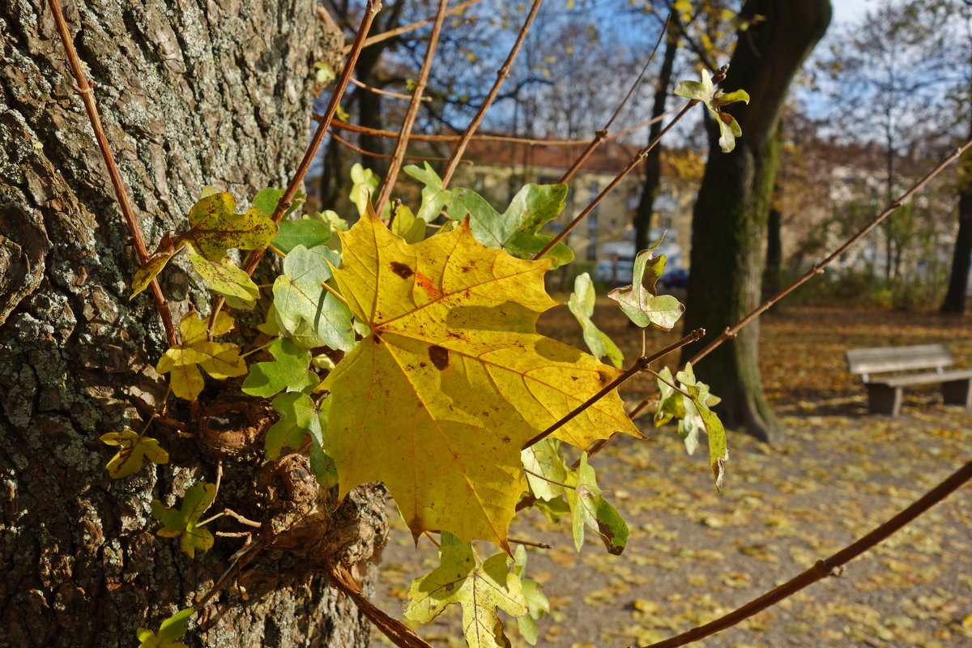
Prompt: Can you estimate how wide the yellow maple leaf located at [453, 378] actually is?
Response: 15.7cm

